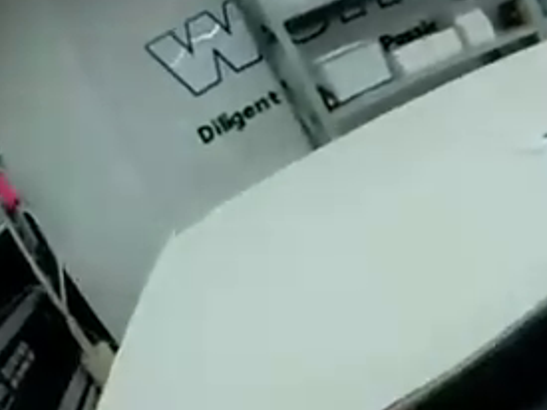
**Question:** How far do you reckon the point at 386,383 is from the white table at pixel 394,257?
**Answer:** 0.12 m

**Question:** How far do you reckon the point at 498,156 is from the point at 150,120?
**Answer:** 2.34 m

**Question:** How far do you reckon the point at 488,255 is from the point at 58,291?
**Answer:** 2.47 m

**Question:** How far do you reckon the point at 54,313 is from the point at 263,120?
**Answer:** 1.70 m

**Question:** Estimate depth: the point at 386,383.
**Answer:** 0.18 m

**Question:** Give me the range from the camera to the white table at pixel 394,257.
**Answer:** 0.28 m

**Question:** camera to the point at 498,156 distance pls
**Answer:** 0.35 m

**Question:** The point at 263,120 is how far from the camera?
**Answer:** 2.54 m

